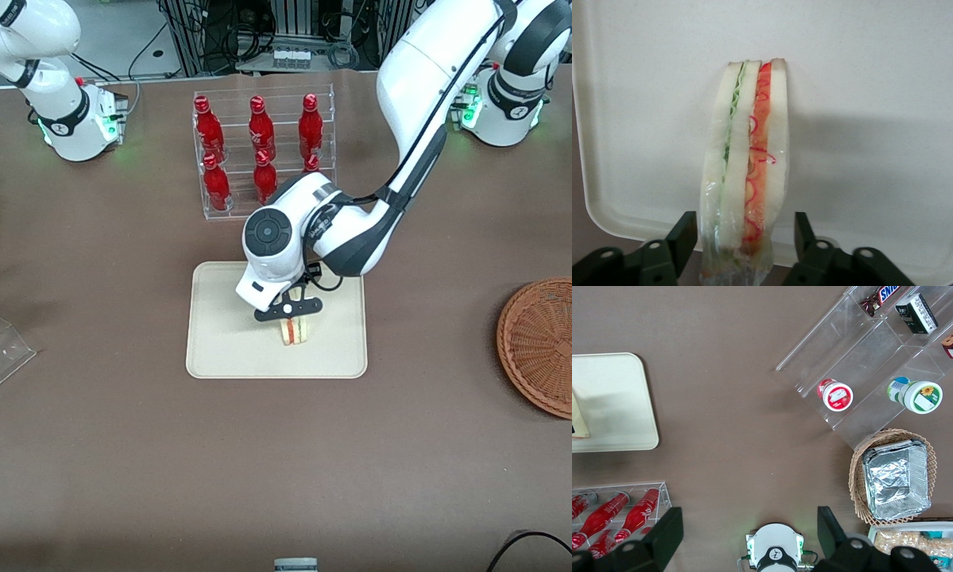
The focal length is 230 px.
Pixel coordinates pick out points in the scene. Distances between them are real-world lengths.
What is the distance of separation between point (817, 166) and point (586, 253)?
276 mm

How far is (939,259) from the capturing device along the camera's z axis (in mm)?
229

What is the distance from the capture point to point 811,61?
181mm

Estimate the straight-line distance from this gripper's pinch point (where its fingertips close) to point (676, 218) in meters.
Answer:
0.11

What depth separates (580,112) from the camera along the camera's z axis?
20.6 centimetres

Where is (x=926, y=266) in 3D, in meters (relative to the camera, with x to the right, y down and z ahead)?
(0.165, 0.122, 0.234)

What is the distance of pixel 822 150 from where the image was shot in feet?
0.67

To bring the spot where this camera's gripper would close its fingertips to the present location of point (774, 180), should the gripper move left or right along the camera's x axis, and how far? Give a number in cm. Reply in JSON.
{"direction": "right", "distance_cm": 1.8}

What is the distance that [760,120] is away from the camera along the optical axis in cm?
14.6

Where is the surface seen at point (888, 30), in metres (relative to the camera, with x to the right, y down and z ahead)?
(0.092, -0.086, 0.169)

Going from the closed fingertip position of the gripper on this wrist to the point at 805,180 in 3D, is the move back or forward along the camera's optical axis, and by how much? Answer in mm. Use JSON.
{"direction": "forward", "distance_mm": 49}

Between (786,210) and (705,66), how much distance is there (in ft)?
0.49

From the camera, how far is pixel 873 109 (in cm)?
18.8

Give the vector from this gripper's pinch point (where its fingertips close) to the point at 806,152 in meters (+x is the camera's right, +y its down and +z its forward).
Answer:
(0.049, -0.047, 0.041)

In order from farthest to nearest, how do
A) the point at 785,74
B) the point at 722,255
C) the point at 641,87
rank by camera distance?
1. the point at 641,87
2. the point at 785,74
3. the point at 722,255

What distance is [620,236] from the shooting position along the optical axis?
24.2 cm

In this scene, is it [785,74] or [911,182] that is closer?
[785,74]

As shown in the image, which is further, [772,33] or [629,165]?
[629,165]

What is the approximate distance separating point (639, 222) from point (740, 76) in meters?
0.19

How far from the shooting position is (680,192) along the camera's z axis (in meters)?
0.23

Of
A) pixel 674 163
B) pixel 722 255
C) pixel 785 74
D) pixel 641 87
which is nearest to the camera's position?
pixel 722 255

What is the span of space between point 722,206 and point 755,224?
2.1 cm

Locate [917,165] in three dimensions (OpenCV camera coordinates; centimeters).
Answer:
(13.4, 1.7, 20.0)

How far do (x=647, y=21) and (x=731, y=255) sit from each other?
0.602ft

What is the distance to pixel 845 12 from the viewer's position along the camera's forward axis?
16.8 centimetres

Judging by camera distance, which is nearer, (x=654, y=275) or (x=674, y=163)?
(x=654, y=275)

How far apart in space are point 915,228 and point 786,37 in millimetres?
211
